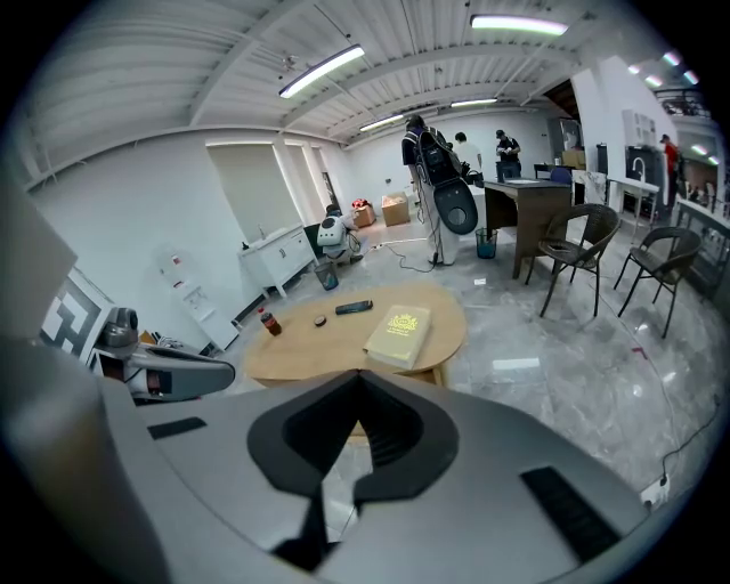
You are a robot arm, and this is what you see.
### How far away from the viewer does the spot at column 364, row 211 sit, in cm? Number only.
421.5

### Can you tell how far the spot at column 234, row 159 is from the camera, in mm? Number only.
2017

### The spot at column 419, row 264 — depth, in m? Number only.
1.917

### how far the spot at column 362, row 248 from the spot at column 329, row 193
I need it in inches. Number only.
101.2

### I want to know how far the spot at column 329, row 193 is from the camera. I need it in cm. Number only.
442.4

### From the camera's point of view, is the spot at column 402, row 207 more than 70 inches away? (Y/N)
Y

